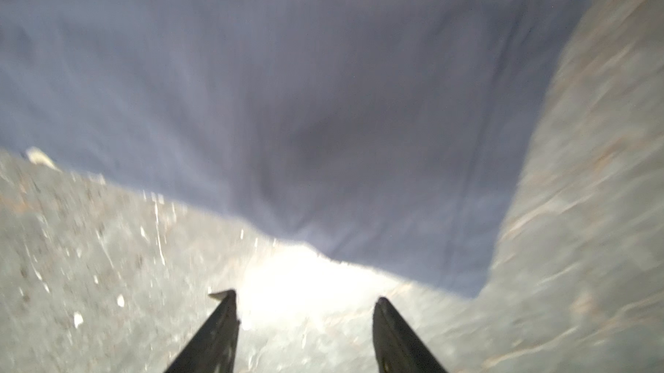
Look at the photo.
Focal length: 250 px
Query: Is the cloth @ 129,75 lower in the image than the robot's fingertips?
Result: No.
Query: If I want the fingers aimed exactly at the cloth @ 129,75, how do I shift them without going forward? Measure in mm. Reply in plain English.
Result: You'd go 121 millimeters left and 63 millimeters up.
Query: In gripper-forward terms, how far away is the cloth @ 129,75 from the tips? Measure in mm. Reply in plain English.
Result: 119 millimeters along the approach axis.
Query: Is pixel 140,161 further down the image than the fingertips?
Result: No.
